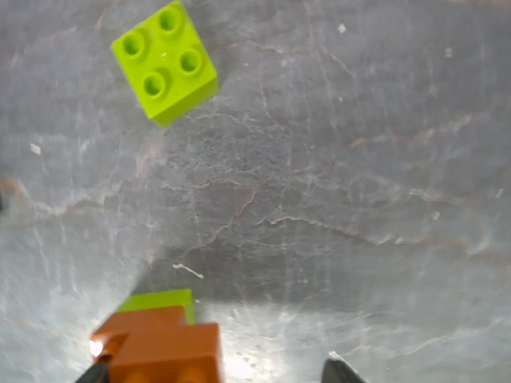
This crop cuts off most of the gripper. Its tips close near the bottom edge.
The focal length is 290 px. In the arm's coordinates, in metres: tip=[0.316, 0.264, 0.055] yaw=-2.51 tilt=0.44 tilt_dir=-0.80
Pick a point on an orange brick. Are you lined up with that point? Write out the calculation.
Orange brick: pixel (165, 376)
Spot straight below the gripper: (219, 376)
Error right in the picture ≈ -0.015 m
Error up in the picture ≈ 0.008 m
Picture right, in the arm's axes = (cos(yaw), sin(yaw)) = (cos(-2.51), sin(-2.51)) = (-0.807, -0.590)
Picture up, in the arm's axes = (-sin(yaw), cos(yaw)) = (0.590, -0.807)
Move = error right × picture right + error up × picture up = -0.015 × (-0.807, -0.590) + 0.008 × (0.590, -0.807) = (0.017, 0.002) m
New position = tip + move = (0.316, 0.264) + (0.017, 0.002) = (0.333, 0.266) m
Distance to move = √(0.017² + 0.002²) = 0.017 m
Lined up (within 0.02 m)? 0.017 < 0.02, so yes
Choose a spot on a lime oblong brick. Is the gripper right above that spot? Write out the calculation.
Lime oblong brick: pixel (171, 298)
Spot straight below the gripper: (219, 376)
Error right in the picture ≈ -0.024 m
Error up in the picture ≈ 0.014 m
Picture right, in the arm's axes = (cos(yaw), sin(yaw)) = (cos(-2.51), sin(-2.51)) = (-0.807, -0.590)
Picture up, in the arm's axes = (-sin(yaw), cos(yaw)) = (0.590, -0.807)
Move = error right × picture right + error up × picture up = -0.024 × (-0.807, -0.590) + 0.014 × (0.590, -0.807) = (0.028, 0.003) m
New position = tip + move = (0.316, 0.264) + (0.028, 0.003) = (0.344, 0.267) m
Distance to move = √(0.028² + 0.003²) = 0.028 m
Lined up (within 0.02 m)? 0.028 ≥ 0.02, so no
